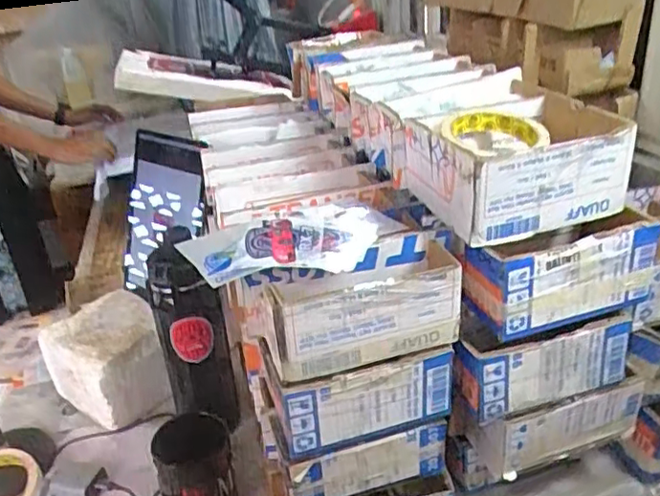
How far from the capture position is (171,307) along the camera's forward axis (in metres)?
0.701

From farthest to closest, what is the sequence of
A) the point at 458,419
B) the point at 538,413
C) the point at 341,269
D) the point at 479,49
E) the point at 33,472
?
the point at 479,49
the point at 33,472
the point at 458,419
the point at 538,413
the point at 341,269

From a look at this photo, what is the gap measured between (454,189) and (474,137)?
0.101 meters

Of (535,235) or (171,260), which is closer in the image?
(535,235)

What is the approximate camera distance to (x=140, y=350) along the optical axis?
0.807m

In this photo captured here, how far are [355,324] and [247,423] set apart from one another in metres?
0.393

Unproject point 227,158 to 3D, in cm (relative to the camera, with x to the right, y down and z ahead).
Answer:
(-12.6, -11.0, 74.8)

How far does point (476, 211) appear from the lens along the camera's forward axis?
483 mm

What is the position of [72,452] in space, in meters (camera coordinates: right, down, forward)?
(-0.329, 0.261, 0.777)

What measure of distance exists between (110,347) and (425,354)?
0.465 meters

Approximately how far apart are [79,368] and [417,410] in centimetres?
47.6

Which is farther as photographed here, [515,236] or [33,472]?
[33,472]

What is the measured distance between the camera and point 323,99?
790 millimetres

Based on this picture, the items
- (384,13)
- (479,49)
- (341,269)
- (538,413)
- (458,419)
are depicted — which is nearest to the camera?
(341,269)

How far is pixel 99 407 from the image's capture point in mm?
797

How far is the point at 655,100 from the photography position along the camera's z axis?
77.0 centimetres

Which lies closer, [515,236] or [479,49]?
[515,236]

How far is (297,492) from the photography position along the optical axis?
1.799 ft

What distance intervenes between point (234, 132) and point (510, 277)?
1.625ft

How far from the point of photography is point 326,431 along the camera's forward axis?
0.515 meters

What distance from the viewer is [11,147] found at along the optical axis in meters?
1.587

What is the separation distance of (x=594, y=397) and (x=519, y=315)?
0.452 feet

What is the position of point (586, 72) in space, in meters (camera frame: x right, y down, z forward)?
(0.327, -0.224, 0.775)
